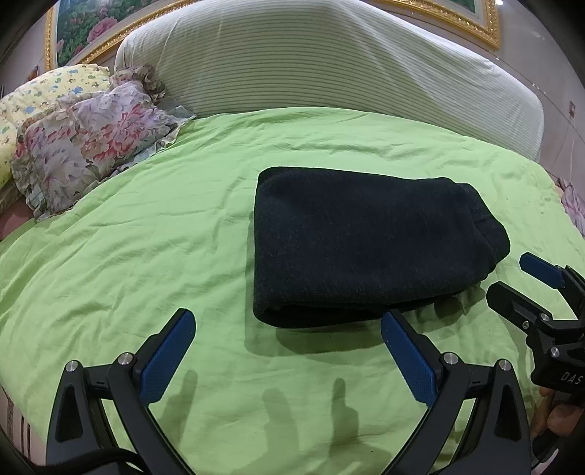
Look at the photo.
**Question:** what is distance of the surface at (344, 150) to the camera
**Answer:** roughly 39.2cm

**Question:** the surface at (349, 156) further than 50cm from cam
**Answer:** no

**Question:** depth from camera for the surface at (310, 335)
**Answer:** roughly 17.8cm

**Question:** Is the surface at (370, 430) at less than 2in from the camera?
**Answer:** no

